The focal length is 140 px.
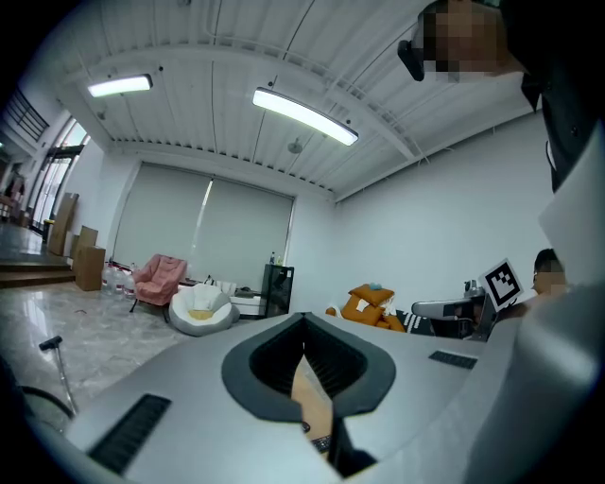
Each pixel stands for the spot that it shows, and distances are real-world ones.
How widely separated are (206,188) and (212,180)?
21.5cm

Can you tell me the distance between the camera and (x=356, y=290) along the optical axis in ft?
6.32

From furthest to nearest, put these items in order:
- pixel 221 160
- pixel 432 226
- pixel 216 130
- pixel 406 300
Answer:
pixel 221 160
pixel 216 130
pixel 406 300
pixel 432 226

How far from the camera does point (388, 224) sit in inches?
78.81

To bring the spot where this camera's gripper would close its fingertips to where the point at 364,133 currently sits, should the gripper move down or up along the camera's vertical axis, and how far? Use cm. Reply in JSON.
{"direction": "up", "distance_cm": 154.4}

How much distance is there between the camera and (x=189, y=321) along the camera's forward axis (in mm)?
1334

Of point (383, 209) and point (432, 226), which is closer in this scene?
point (432, 226)

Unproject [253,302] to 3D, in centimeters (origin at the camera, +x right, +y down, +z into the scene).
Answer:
(-83.3, 105.0, 237.1)

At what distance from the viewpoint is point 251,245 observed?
263.6cm

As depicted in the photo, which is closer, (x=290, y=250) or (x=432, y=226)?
(x=432, y=226)

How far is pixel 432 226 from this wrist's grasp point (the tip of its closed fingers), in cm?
208.5

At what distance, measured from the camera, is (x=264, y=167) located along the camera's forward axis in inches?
102.12

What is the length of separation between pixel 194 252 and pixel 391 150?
12.010 feet

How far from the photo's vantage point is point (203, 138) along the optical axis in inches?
72.52

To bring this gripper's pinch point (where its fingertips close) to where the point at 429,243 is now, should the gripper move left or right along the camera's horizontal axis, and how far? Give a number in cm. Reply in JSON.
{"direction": "right", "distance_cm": 156.9}

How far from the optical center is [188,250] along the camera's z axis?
7.098 ft

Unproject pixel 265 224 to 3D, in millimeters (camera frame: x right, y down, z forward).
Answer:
(-710, -373, 2792)

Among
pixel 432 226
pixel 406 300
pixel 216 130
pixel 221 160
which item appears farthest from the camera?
pixel 221 160

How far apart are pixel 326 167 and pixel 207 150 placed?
2.29 m

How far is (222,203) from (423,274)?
3.38 meters

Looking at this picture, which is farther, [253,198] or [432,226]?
[253,198]

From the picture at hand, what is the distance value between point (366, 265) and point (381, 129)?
1969 mm

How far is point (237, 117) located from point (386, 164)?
236.0 cm

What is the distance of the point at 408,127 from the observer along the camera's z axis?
1.26 m

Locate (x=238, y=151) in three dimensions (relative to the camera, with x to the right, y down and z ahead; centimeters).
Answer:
(-112.6, -166.5, 222.0)

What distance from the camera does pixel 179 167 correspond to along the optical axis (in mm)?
2164

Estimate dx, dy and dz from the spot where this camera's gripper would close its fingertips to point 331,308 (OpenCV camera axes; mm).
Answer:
(427, 879, 1791)
